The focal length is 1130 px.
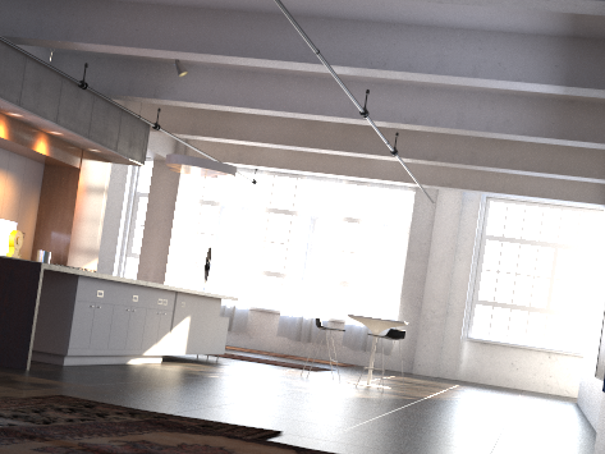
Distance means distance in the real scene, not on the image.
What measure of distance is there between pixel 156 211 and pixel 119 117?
5.63 m

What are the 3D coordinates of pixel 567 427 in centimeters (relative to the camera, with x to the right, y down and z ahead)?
(298, 226, 1266)

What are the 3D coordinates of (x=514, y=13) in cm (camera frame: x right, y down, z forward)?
(202, -203, 1103)

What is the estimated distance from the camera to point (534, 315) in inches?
896

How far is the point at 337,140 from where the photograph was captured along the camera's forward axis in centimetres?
1792

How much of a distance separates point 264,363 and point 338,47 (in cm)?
702

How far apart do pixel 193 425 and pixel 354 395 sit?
588cm

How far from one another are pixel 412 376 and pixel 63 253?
7.98 m

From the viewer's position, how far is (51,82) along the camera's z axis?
13.7 meters

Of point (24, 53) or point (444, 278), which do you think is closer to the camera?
point (24, 53)

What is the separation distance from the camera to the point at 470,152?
17.5 metres

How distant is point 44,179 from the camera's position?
1604 cm

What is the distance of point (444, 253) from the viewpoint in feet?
75.0

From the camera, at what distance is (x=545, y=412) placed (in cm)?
1525

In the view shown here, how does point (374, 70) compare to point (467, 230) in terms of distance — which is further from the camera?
point (467, 230)

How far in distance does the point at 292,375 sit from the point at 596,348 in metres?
4.17

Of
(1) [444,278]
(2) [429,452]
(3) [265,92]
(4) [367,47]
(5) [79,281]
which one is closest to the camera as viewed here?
(2) [429,452]

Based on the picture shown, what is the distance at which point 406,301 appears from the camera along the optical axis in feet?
75.5

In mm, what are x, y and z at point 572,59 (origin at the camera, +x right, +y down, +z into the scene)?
(2693, -1666, 11526)

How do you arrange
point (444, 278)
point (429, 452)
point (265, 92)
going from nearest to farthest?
point (429, 452)
point (265, 92)
point (444, 278)

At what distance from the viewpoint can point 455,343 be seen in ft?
74.6

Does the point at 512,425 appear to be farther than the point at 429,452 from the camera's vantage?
Yes

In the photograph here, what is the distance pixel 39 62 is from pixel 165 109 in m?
5.52
